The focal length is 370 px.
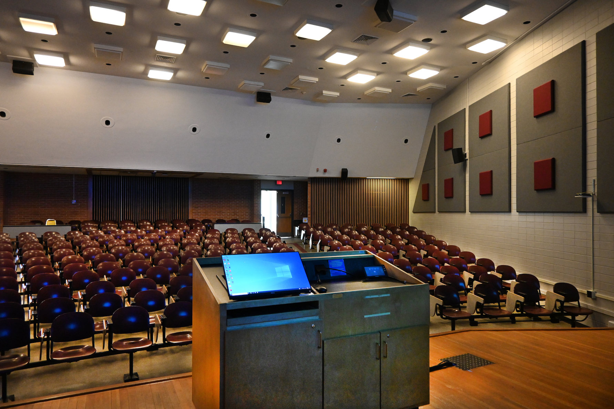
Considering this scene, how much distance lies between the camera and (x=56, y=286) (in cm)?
549

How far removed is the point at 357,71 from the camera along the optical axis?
1016 centimetres

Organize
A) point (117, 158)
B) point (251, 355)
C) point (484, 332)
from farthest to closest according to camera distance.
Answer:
point (117, 158) > point (484, 332) > point (251, 355)

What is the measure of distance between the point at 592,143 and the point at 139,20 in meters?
8.97

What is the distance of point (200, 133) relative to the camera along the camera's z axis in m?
12.0

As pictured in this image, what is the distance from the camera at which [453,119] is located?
11836 mm

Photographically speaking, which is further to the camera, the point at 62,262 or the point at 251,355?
the point at 62,262

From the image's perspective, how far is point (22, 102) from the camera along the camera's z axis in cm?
967

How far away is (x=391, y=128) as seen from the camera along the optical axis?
13.9 metres

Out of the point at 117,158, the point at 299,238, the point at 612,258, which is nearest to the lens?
the point at 612,258

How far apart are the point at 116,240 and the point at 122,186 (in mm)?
5439

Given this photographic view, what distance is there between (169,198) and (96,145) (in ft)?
14.5

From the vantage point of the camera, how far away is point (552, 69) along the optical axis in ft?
25.0

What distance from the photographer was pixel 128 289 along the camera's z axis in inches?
235

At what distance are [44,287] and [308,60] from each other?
294 inches

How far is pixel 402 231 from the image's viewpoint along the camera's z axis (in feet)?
42.4

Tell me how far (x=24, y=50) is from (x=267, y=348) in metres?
10.2

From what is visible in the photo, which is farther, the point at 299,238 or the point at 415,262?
the point at 299,238

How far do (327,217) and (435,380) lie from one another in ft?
39.4

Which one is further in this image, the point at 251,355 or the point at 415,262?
the point at 415,262

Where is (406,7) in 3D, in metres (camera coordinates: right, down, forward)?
(1.88, -3.71, 6.95)

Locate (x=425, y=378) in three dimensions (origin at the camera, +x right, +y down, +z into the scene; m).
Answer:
(0.85, 1.25, 2.64)

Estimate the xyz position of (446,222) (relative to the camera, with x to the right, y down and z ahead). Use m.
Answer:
(4.67, 0.59, 12.32)
